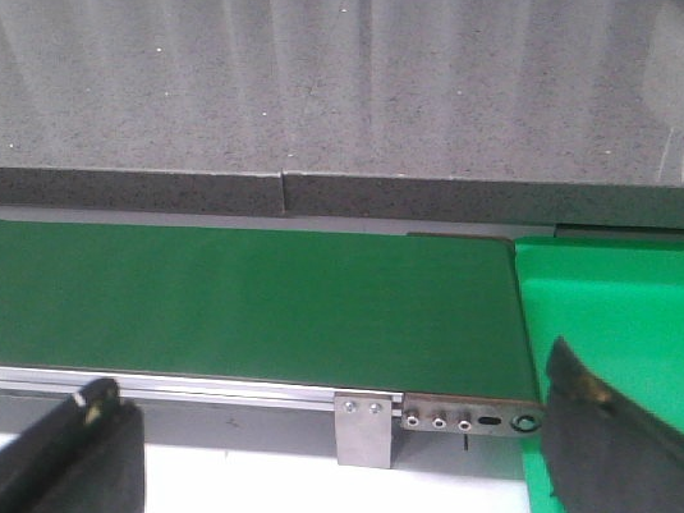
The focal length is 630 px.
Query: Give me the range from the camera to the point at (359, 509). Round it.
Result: about 38 cm
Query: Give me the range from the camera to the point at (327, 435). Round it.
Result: about 42 cm
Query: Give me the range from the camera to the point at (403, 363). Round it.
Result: about 38 cm
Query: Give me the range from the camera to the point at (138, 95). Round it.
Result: about 64 cm
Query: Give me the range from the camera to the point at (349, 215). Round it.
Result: about 53 cm
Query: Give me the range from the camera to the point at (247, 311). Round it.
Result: about 42 cm
